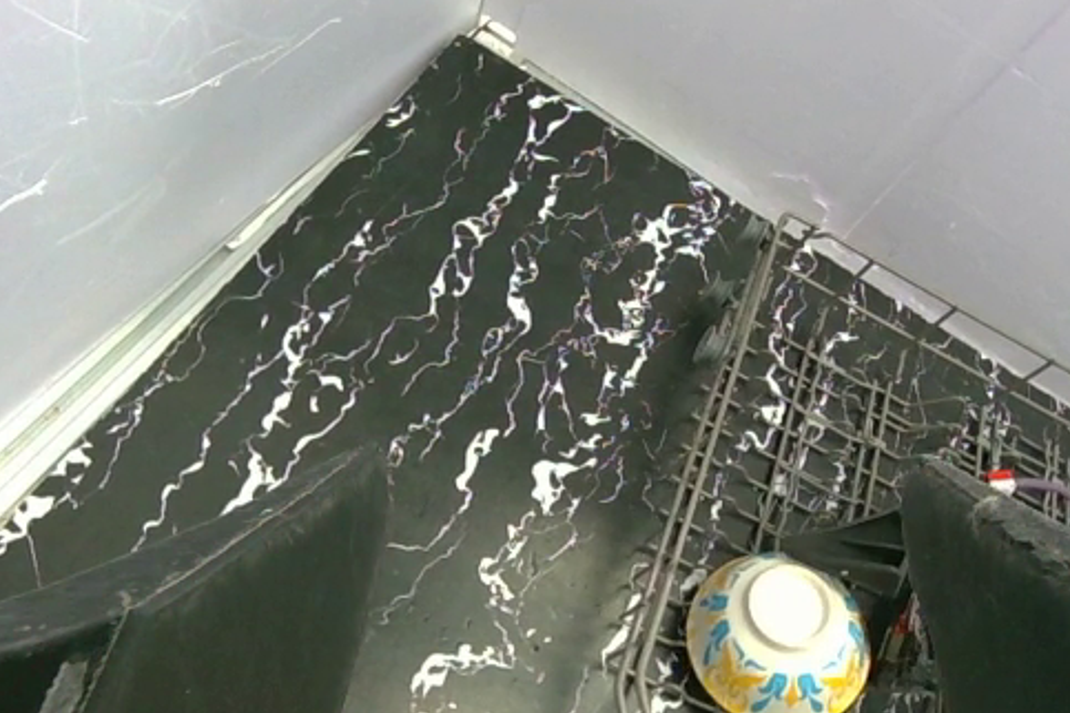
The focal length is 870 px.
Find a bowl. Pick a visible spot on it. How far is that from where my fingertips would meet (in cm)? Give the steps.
Where the fingertips would meet: at (642, 475), depth ≈ 14.9 cm
Bowl: at (780, 652), depth ≈ 53.9 cm
Forward = object depth - fingertip depth = 53.9 - 14.9 = 39.0 cm
Right of the fingertips ≈ 8.1 cm
Down from the fingertips ≈ 16.0 cm
Straight-line distance = √(forward² + right² + down²) = √(39.0² + 8.1² + 16.0²) = 42.9 cm
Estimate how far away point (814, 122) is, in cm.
75.7
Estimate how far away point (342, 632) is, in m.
0.128
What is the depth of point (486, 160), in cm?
72.6
